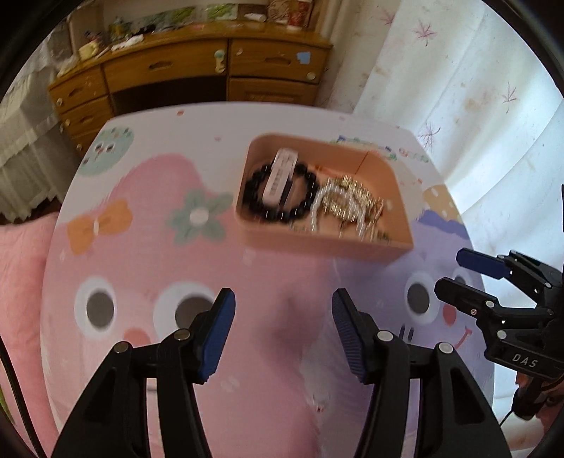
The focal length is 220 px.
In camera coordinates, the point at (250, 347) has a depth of 0.173 m.
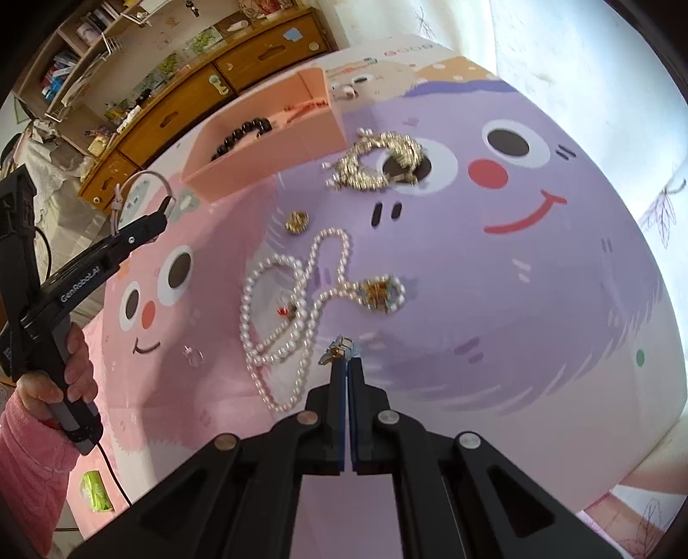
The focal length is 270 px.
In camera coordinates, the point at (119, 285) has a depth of 0.293 m.
